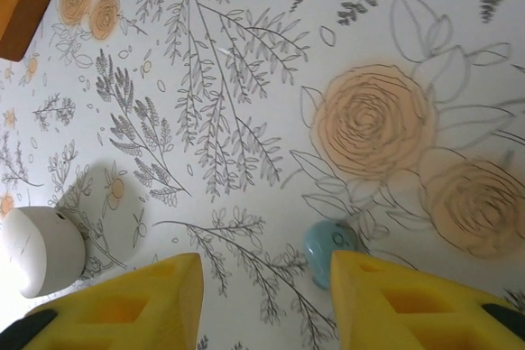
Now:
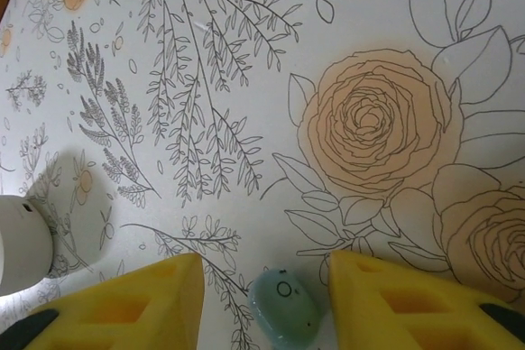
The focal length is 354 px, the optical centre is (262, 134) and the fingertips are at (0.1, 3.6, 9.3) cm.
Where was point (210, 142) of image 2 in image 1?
[235, 145]
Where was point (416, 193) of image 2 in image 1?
[405, 172]
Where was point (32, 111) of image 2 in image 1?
[60, 130]
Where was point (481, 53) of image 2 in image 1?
[446, 65]
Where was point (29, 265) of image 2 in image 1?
[62, 269]
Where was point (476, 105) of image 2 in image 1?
[446, 103]
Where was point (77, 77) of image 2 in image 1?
[106, 97]
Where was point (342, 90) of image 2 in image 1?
[344, 97]
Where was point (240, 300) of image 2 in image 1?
[267, 274]
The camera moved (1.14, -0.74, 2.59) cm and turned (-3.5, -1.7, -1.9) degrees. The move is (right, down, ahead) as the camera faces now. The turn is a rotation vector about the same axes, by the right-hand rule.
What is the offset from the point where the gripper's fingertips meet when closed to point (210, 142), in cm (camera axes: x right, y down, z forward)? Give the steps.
In image 1: (235, 145)
Lens distortion: small
Without the rotation = (235, 145) rotated by (3.5, 1.7, 1.9) degrees = (246, 123)
Disparity in x = 246 - 210 = 36 px
Pixels from centre = 246 - 262 = -16 px
Depth = (focal length * move right - pixels from centre * move ahead) / disparity = (354 * 1.14 - (-16) * 2.59) / 36 = (403.56 - (-41.44)) / 36 = 445 / 36 = 12.4 cm
Right of the camera = (x - centre x) * depth / focal length = (210 - 262) * 12.4 / 354 = -1.8 cm
Down from the camera = (y - centre y) * depth / focal length = (142 - 134) * 12.4 / 354 = 0.3 cm
From the fingertips = (right, down, depth) - fingertips = (-1.8, 0.3, 12.4) - (0.1, 3.6, 9.3) = (-1.9, -3.3, 3.1) cm
Between the fingers? no
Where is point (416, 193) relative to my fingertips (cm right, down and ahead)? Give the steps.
In image 1: (405, 172)
Lens distortion: small
Without the rotation = (405, 172) rotated by (3.5, 1.7, 1.9) degrees = (416, 156)
Disparity in y = 156 - 193 = -37 px
Pixels from centre = 156 - 134 = 22 px
Depth = (focal length * move down - pixels from centre * move ahead) / disparity = (354 * (-0.74) - 22 * 2.59) / (-37) = (-261.96 - 56.98) / (-37) = -318.94 / (-37) = 8.6 cm
Right of the camera = (x - centre x) * depth / focal length = (416 - 262) * 8.6 / 354 = 3.7 cm
Down from the camera = (y - centre y) * depth / focal length = (193 - 134) * 8.6 / 354 = 1.4 cm
From the fingertips = (right, down, depth) - fingertips = (3.7, 1.4, 8.6) - (0.1, 3.6, 9.3) = (3.6, -2.2, -0.7) cm
Between the fingers? no
